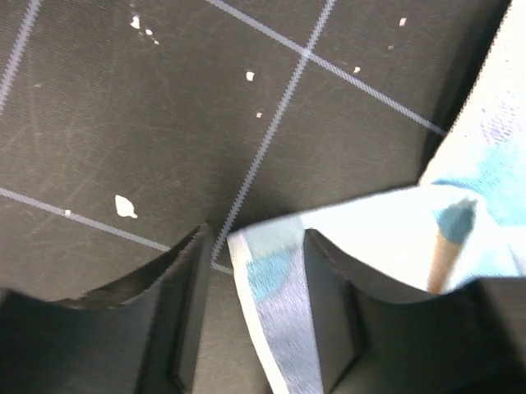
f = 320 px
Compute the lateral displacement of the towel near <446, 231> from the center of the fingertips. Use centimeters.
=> 9.9 cm to the right or so.
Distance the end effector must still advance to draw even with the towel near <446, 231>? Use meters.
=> I'd say 0.012 m.
